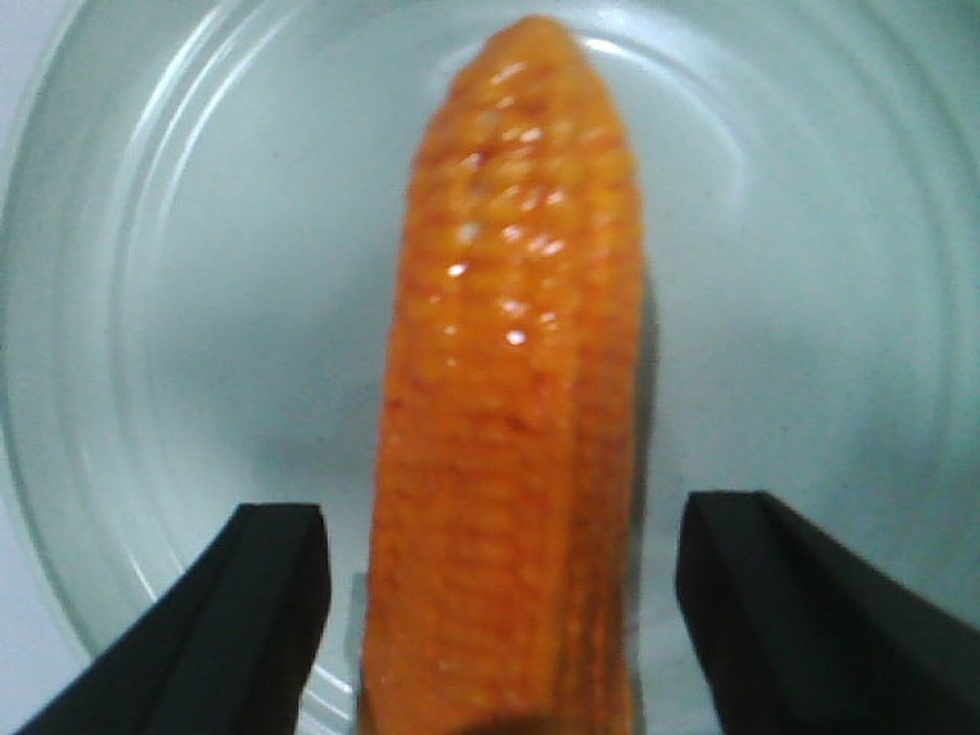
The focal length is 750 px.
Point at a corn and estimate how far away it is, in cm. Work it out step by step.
Pixel: (512, 398)
Edge pixels: (386, 373), (636, 381)
Size in pixels = sqrt((636 - 386)^2 + (381 - 373)^2) = 250 px
Physical size ≈ 3.8 cm
Distance = focal length * physical size / size in pixels = 750 * 3.8 / 250 = 11.4 cm
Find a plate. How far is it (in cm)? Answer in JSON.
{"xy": [138, 308], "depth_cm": 16.2}
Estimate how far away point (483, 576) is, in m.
0.11
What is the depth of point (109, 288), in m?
0.16
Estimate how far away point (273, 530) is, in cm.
10.1
